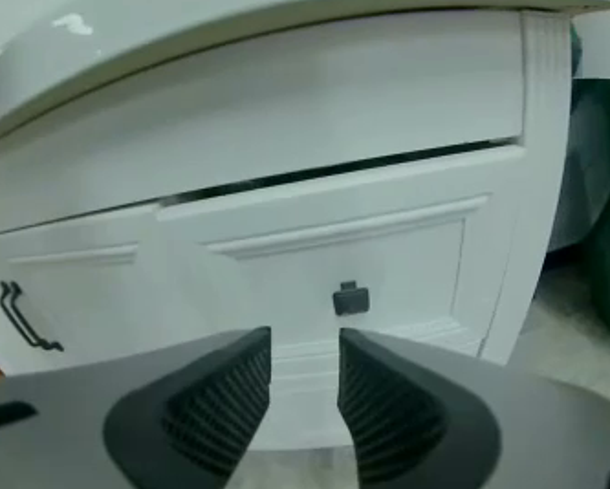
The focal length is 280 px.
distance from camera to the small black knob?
23.8 cm

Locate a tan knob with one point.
This photo doesn't show any tan knob.

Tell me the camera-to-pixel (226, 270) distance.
23.5 cm

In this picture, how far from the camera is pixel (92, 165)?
18.6 cm

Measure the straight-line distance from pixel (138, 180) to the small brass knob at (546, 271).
I can't answer that: there isn't a small brass knob in the photo.

